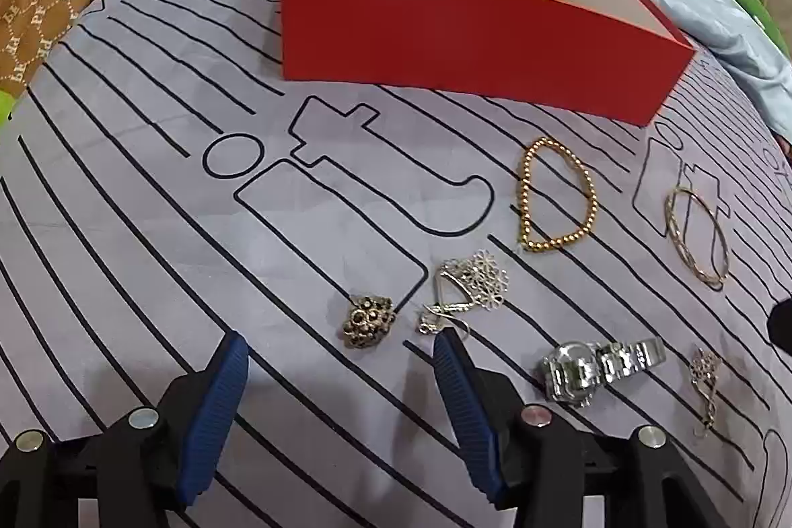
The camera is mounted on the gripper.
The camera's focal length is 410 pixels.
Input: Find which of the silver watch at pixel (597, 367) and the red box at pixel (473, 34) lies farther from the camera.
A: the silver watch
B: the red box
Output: B
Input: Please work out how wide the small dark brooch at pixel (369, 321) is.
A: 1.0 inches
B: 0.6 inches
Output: B
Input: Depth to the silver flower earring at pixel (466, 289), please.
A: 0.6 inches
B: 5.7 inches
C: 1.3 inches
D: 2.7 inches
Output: B
